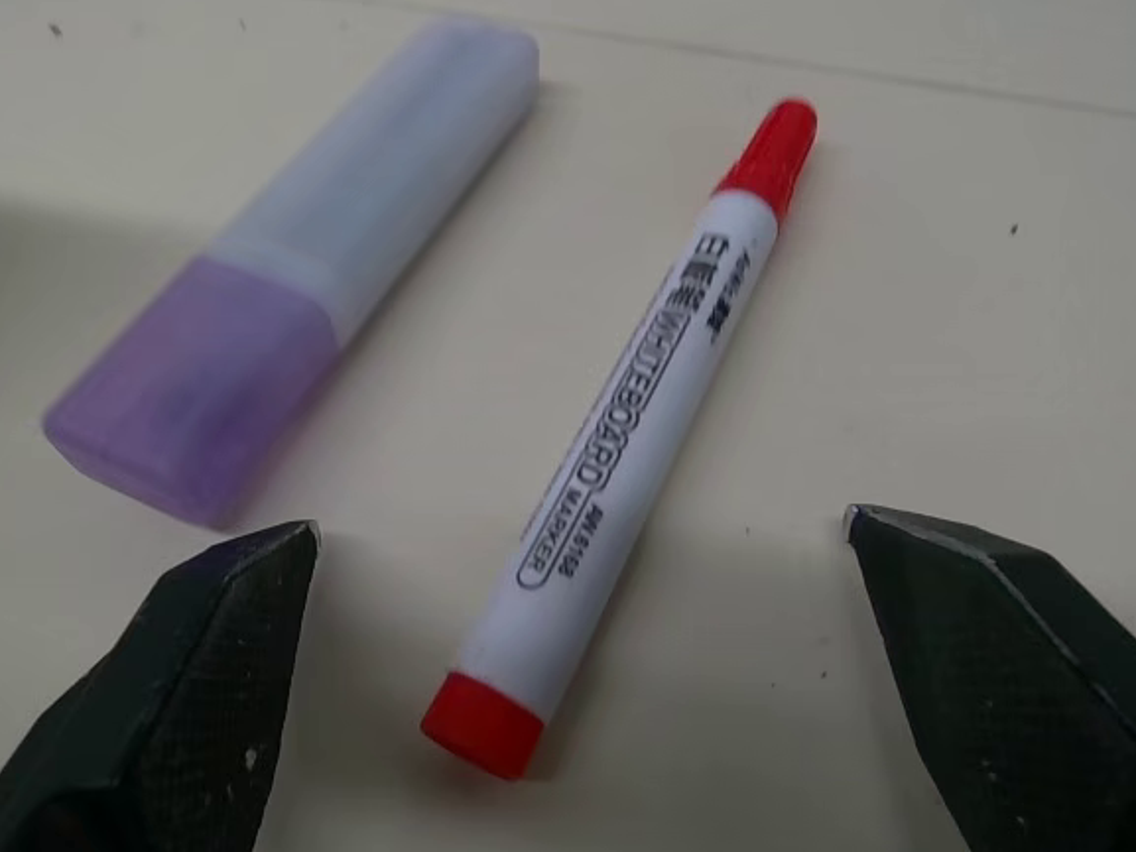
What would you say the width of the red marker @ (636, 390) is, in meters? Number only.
0.014
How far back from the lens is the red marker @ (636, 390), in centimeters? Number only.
11.2
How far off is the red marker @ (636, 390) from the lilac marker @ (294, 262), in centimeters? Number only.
5.5
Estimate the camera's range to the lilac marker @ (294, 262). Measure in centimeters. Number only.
11.8
